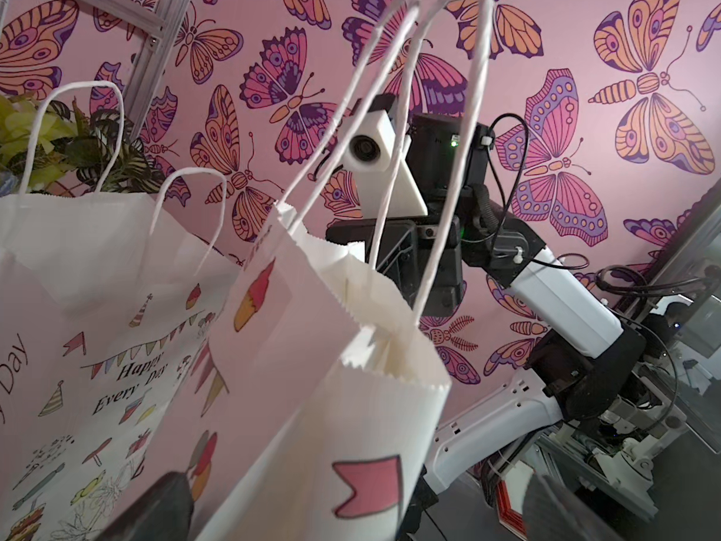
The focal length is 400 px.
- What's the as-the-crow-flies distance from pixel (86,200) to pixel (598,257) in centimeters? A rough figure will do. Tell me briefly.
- 76 cm
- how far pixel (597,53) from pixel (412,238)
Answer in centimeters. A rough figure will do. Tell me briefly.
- Approximately 60 cm.
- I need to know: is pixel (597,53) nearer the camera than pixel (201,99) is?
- yep
